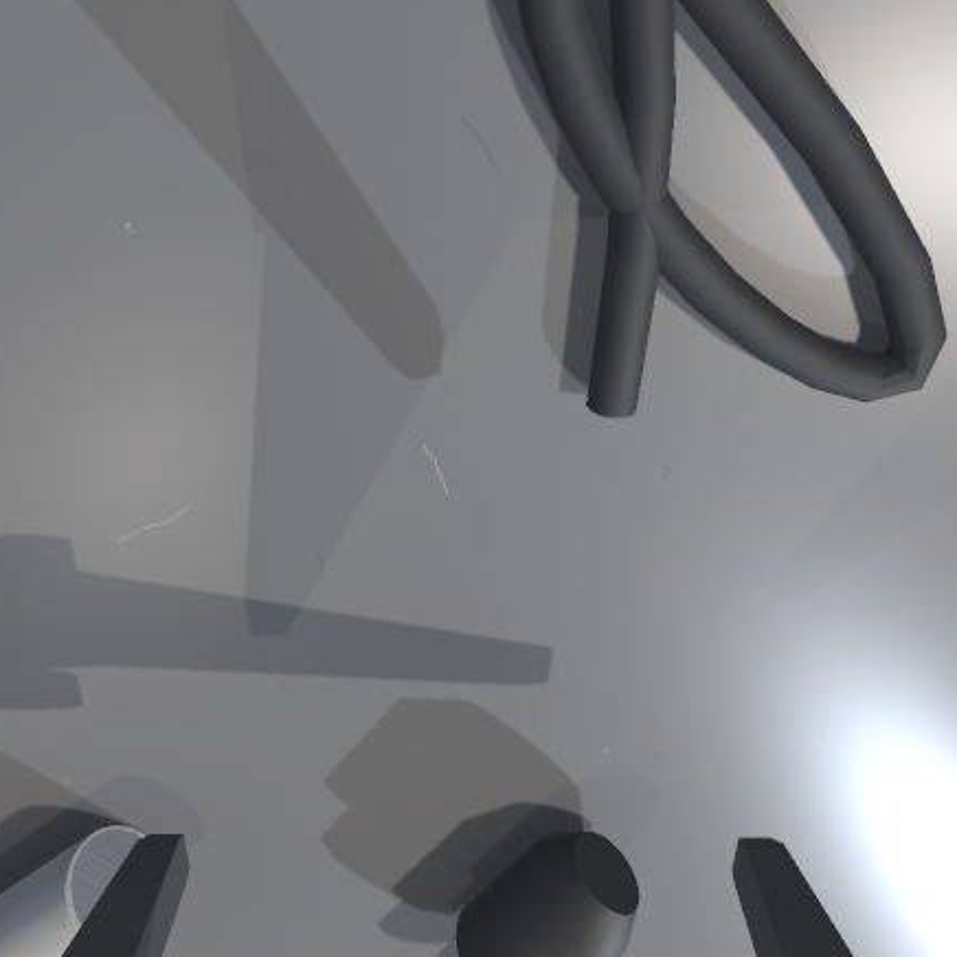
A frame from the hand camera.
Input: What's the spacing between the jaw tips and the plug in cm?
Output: 4.1 centimetres
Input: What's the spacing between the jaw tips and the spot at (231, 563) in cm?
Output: 5.1 centimetres
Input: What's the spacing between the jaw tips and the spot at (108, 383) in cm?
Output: 7.6 centimetres
